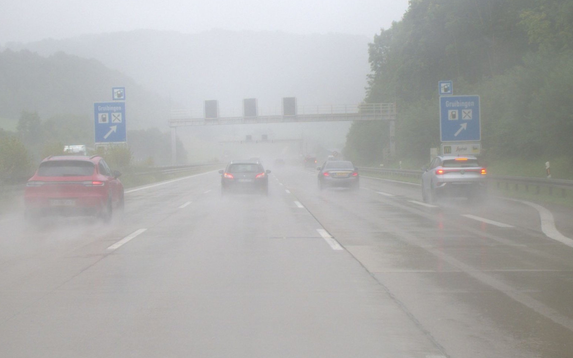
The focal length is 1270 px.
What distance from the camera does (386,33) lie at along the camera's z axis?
254 ft

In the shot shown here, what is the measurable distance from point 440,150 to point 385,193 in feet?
14.1

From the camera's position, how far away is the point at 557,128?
56.1 m

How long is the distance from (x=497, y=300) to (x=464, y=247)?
3756mm

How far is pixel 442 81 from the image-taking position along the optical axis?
77.3 metres

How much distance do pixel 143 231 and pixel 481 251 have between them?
2071 cm

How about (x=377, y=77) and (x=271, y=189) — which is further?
(x=377, y=77)

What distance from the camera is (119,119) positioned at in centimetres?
7731

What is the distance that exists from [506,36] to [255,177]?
34.8 m

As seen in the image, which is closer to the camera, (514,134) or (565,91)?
(565,91)

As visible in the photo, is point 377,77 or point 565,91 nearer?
point 565,91

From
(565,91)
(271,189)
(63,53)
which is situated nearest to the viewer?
(271,189)

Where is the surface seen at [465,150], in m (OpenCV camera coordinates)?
(10.89, -1.75, 77.23)

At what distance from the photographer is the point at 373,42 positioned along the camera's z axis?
3033 inches

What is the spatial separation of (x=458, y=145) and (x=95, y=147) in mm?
22201

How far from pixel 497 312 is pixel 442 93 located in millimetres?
13633

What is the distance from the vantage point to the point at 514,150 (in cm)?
7694

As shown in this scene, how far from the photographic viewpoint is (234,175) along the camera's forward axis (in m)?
46.2

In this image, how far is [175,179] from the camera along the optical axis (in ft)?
255

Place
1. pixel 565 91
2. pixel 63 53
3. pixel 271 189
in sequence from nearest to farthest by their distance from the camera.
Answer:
1. pixel 271 189
2. pixel 565 91
3. pixel 63 53

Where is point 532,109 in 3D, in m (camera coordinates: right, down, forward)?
(13.09, -3.70, 67.57)

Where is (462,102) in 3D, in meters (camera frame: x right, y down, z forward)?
(10.72, -4.65, 77.32)

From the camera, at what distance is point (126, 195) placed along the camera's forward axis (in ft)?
254
